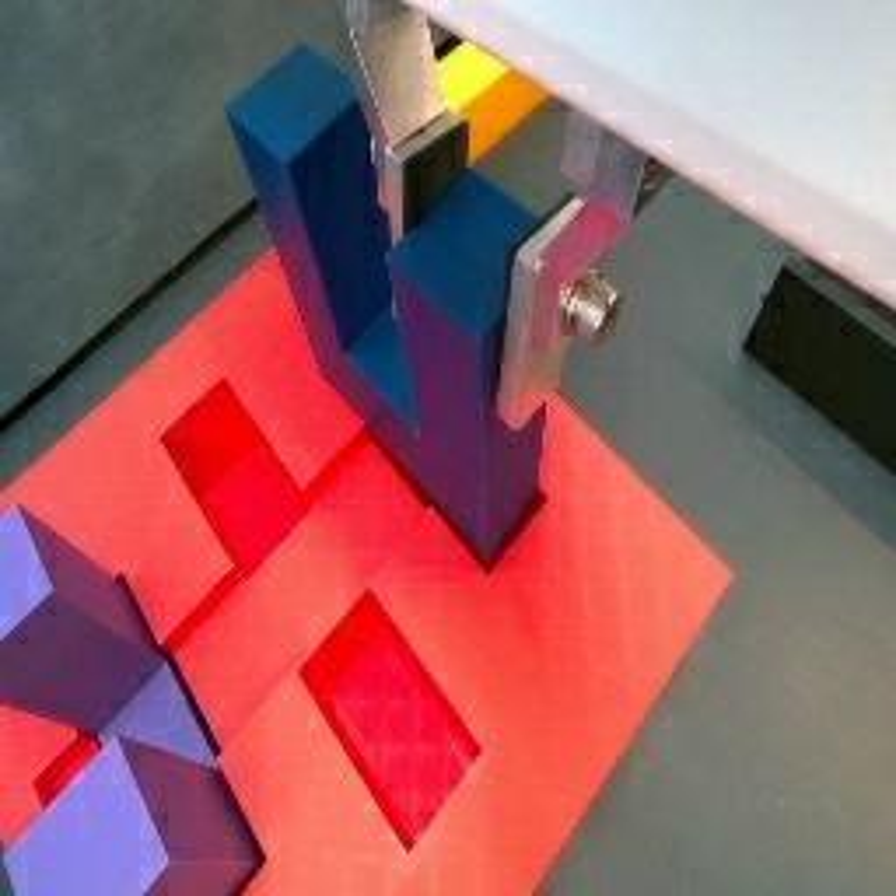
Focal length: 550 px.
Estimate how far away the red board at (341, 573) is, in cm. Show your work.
True size ≈ 22.6 cm
Edge pixels: (148, 368), (573, 819)
Size in the image = sqrt((573 - 148)^2 + (819 - 368)^2) = 620 px
Distance from the camera = focal length * true size / size in the image = 550 * 22.6 / 620 = 20.0 cm
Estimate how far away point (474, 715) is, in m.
0.187
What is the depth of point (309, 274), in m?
0.183
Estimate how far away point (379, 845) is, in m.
0.174
